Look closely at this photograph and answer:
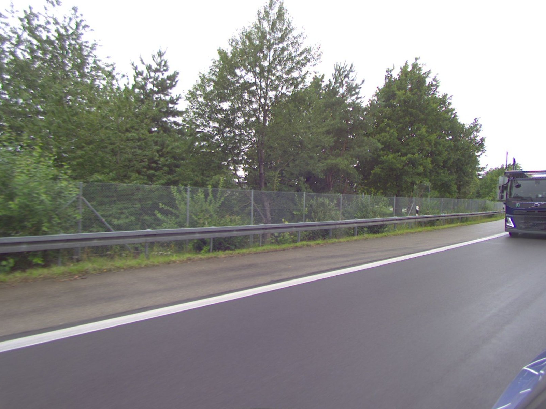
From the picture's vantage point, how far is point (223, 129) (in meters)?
14.5

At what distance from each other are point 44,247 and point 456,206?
2827 cm

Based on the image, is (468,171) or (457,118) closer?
(457,118)

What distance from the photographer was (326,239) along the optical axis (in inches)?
551

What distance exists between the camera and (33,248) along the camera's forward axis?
679 cm

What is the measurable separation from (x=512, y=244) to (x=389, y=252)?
537 cm

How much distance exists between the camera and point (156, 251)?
9.13m

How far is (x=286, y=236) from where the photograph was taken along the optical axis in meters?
12.4

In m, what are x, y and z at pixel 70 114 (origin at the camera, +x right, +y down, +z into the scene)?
(-7.61, -3.28, 12.48)

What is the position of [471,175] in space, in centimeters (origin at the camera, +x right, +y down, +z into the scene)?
(2100, -301, 3667)

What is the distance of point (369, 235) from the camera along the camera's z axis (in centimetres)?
1517

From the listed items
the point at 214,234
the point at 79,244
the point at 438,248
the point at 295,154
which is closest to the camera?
the point at 79,244

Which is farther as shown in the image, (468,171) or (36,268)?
(468,171)

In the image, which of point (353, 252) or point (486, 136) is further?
point (486, 136)

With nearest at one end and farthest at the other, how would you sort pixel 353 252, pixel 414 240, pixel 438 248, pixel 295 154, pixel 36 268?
pixel 36 268, pixel 353 252, pixel 438 248, pixel 414 240, pixel 295 154

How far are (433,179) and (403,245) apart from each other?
19.3m

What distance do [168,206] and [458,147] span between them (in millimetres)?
32685

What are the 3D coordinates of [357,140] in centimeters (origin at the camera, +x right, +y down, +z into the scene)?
(511, -377, 2077)

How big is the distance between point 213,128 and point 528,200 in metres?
14.5

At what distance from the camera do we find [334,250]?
10.7 metres

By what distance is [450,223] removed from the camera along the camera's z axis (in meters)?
23.4

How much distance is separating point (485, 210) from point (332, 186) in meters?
22.8

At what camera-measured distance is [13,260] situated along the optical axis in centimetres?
700
